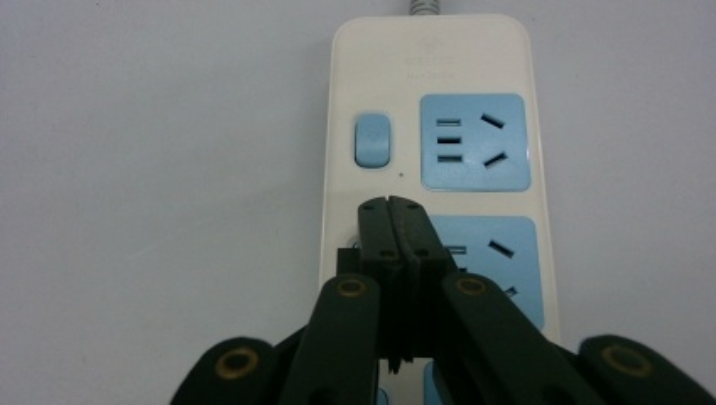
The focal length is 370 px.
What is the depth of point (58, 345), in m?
0.140
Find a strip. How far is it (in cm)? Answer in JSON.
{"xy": [439, 76], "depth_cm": 12.5}
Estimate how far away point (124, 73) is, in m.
0.169
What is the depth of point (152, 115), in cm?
16.2
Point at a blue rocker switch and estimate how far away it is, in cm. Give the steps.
Position in the image: (374, 140)
Endpoints: (373, 113), (373, 167)
Apparent size = 167 − 113 = 54 px
Real size ≈ 1.8 cm
Depth = focal length × real size ÷ apparent size = 370 × 1.8 ÷ 54 = 12.3 cm
